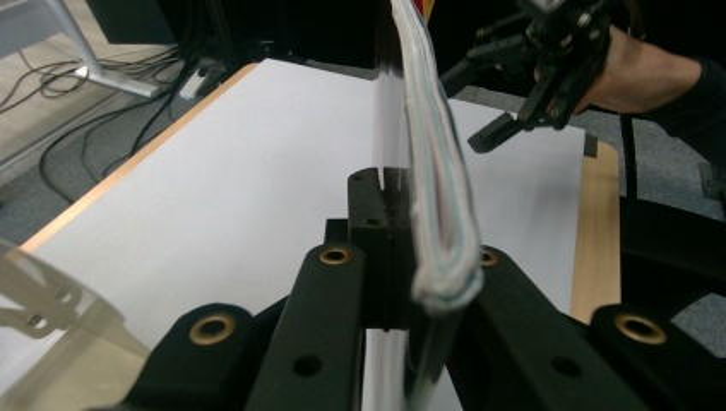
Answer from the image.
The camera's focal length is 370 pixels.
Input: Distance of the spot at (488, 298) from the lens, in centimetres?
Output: Approximately 6.6 cm.
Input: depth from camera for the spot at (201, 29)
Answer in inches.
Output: The depth is 68.5 in.
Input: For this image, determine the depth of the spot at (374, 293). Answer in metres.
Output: The spot at (374, 293) sits about 0.090 m away.
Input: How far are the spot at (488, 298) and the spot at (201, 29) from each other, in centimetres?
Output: It comes to 203.4 cm.
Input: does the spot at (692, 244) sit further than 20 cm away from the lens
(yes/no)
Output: Yes
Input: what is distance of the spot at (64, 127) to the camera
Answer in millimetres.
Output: About 1616 mm.
